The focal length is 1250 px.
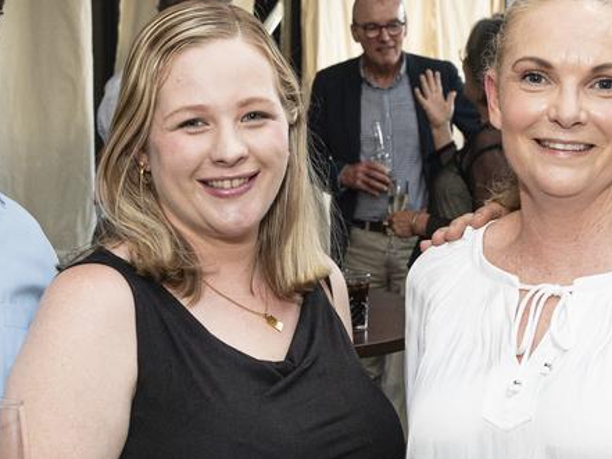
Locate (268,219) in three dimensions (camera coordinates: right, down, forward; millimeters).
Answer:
(-51, -14, 1760)

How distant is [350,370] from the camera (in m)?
1.68

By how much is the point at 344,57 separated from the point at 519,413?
232 inches

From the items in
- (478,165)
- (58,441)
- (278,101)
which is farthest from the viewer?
(478,165)

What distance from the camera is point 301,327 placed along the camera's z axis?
1.68 m

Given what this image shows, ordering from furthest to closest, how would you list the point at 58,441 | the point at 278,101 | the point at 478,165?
the point at 478,165
the point at 278,101
the point at 58,441

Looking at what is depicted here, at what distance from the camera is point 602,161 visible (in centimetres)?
146

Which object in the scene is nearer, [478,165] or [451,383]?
[451,383]

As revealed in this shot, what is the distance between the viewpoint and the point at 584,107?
57.1 inches

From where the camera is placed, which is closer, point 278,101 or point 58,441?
point 58,441

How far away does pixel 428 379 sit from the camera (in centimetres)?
154

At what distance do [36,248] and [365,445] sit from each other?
0.54 metres

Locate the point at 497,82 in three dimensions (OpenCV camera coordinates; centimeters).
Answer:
(24, -18, 156)

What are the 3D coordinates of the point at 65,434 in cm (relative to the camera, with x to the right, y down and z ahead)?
(-27, 23, 141)

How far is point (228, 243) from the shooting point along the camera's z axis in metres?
1.67

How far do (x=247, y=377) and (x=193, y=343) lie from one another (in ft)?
0.26

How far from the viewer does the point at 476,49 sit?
13.8 feet

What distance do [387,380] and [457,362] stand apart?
128 inches

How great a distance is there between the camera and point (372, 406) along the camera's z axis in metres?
1.65

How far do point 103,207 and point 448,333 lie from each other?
0.48 metres

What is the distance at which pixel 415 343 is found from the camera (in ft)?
5.35

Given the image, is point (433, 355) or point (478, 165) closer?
point (433, 355)

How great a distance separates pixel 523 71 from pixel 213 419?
1.83 ft
